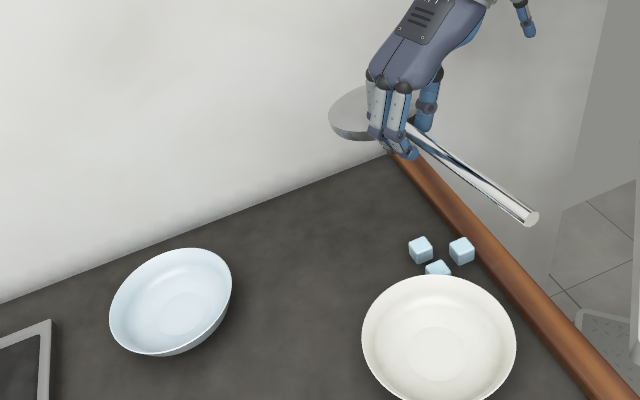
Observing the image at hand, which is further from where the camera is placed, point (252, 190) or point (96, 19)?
point (252, 190)

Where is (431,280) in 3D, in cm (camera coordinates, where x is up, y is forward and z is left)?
(-10.7, 67.2, -14.8)

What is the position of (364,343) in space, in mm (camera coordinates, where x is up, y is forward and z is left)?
(-175, 617, -54)

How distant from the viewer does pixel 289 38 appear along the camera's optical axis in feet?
2.429

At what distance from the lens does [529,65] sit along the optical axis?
3.083 ft

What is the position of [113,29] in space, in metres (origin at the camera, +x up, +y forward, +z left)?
(0.218, 0.649, 0.264)

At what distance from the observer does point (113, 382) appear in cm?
69.8

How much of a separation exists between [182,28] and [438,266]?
476 millimetres

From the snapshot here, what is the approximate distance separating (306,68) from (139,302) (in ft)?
1.438

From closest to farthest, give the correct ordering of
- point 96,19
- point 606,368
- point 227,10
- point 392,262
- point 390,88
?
point 390,88 → point 606,368 → point 96,19 → point 227,10 → point 392,262

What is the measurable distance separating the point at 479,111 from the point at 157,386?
729mm

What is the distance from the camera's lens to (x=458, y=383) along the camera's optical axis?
602 millimetres

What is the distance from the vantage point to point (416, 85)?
14.69 inches

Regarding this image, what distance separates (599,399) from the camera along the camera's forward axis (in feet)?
1.823

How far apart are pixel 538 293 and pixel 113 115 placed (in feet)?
2.061

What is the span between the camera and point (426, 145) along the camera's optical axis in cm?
42.1

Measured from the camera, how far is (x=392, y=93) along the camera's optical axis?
39.2 centimetres

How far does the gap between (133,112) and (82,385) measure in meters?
0.389

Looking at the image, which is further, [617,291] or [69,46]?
[617,291]

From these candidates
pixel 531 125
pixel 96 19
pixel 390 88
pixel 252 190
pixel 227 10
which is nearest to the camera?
pixel 390 88

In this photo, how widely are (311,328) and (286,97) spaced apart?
35.6 cm

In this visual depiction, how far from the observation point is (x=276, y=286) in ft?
2.512

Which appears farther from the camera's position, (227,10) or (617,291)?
(617,291)
